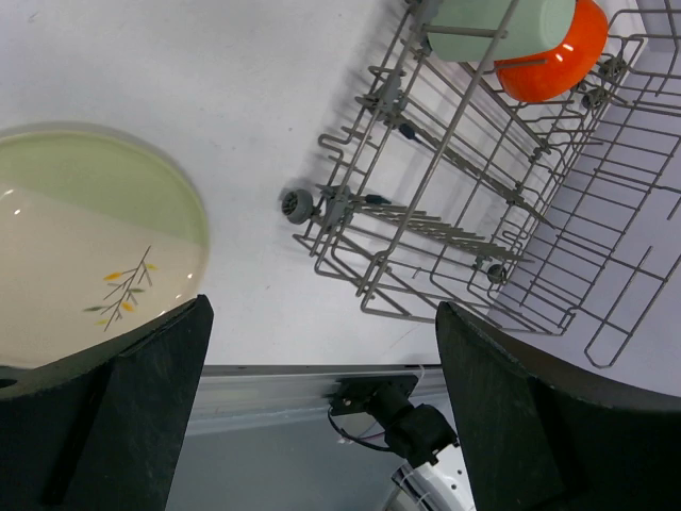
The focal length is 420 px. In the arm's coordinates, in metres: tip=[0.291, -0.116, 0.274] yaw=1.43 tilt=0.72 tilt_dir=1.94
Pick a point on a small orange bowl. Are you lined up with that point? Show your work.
Small orange bowl: at (530, 82)
Where the gripper would land if lowered vertically: (135, 141)
Gap right in the image ≈ 0.364 m
Gap up in the image ≈ 0.024 m
Image right, in the arm's axes = (cos(yaw), sin(yaw)) = (cos(1.43), sin(1.43)) = (0.140, 0.990)
Image up, in the arm's axes = (-sin(yaw), cos(yaw)) = (-0.990, 0.140)
Move = gap right · image right + gap up · image up = 0.364 · (0.140, 0.990) + 0.024 · (-0.990, 0.140) = (0.027, 0.364) m
New position = tip + move = (0.291, -0.116) + (0.027, 0.364) = (0.318, 0.248) m
Length of the move = √(0.027² + 0.364²) = 0.365 m
Lined up (within 0.02 m)? 0.365 ≥ 0.02, so no
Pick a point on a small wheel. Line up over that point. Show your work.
Small wheel: at (296, 204)
Where the gripper would land if lowered vertically: (135, 141)
Gap right in the image ≈ 0.125 m
Gap up in the image ≈ -0.078 m
Image right, in the arm's axes = (cos(yaw), sin(yaw)) = (cos(1.43), sin(1.43)) = (0.140, 0.990)
Image up, in the arm's axes = (-sin(yaw), cos(yaw)) = (-0.990, 0.140)
Move = gap right · image right + gap up · image up = 0.125 · (0.140, 0.990) + (-0.078) · (-0.990, 0.140) = (0.095, 0.113) m
New position = tip + move = (0.291, -0.116) + (0.095, 0.113) = (0.386, -0.003) m
Length of the move = √(0.095² + 0.113²) = 0.148 m
Lined up before moving (within 0.02 m)? 0.148 ≥ 0.02, so no
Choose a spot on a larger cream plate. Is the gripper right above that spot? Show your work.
Larger cream plate: at (104, 229)
Where the gripper would land if lowered vertically: (135, 141)
Gap right in the image ≈ -0.040 m
Gap up in the image ≈ -0.065 m
Image right, in the arm's axes = (cos(yaw), sin(yaw)) = (cos(1.43), sin(1.43)) = (0.140, 0.990)
Image up, in the arm's axes = (-sin(yaw), cos(yaw)) = (-0.990, 0.140)
Move = gap right · image right + gap up · image up = -0.040 · (0.140, 0.990) + (-0.065) · (-0.990, 0.140) = (0.059, -0.049) m
New position = tip + move = (0.291, -0.116) + (0.059, -0.049) = (0.350, -0.165) m
Length of the move = √(0.059² + (-0.049)²) = 0.077 m
Lined up (within 0.02 m)? 0.077 ≥ 0.02, so no
